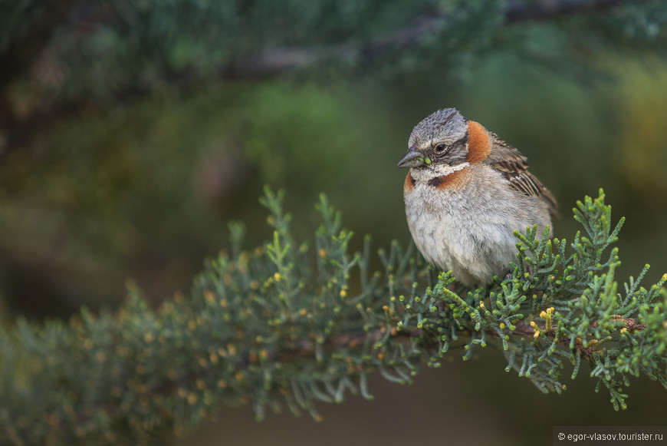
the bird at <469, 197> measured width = 62 mm
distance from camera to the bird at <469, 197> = 438 mm
